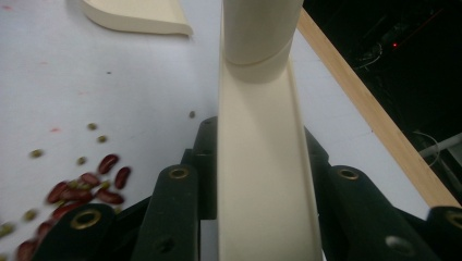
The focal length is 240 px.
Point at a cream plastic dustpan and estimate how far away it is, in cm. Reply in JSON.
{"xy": [105, 12], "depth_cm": 20.3}
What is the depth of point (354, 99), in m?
0.334
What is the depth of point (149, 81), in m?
0.204
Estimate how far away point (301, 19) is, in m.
0.407
